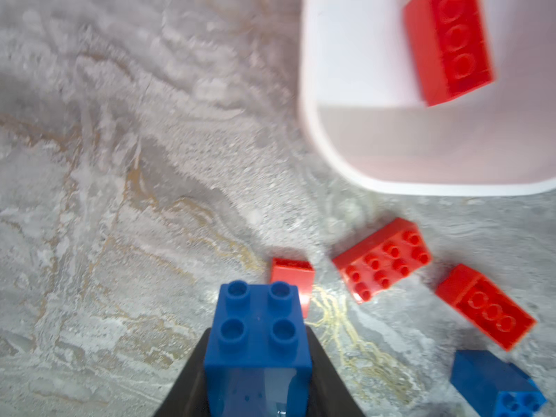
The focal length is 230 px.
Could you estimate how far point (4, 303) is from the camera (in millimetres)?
172

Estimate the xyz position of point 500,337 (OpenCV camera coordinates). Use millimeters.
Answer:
(173, 94, 200)

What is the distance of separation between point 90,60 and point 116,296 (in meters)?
0.166

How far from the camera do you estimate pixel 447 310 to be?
21.8 centimetres

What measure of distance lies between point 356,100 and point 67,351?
0.300 m

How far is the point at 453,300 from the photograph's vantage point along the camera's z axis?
19.2 cm

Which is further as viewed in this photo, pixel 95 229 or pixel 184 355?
pixel 184 355

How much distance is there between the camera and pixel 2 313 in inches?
6.82

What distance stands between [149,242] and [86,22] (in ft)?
0.487

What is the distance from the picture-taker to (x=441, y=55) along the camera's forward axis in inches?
6.01

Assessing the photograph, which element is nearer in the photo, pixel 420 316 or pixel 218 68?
pixel 218 68

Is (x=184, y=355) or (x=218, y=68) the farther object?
(x=184, y=355)

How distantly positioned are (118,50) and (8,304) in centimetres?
20.7

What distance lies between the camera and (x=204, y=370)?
6.9 centimetres

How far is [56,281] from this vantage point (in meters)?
0.174

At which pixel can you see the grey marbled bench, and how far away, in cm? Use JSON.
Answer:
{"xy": [72, 181], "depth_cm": 16.2}

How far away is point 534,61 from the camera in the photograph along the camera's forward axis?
15.9 centimetres

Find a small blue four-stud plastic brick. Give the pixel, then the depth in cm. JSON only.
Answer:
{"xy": [255, 313], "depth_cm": 8.3}

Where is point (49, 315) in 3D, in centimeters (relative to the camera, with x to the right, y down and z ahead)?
(-18.9, 8.2, 17.8)
